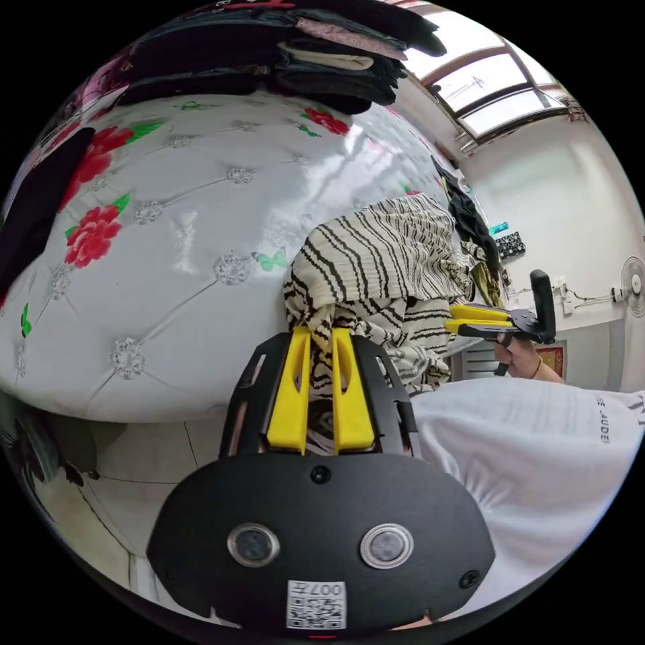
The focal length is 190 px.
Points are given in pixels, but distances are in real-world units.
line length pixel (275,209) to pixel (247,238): 51mm
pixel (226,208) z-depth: 149mm
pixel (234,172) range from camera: 157mm
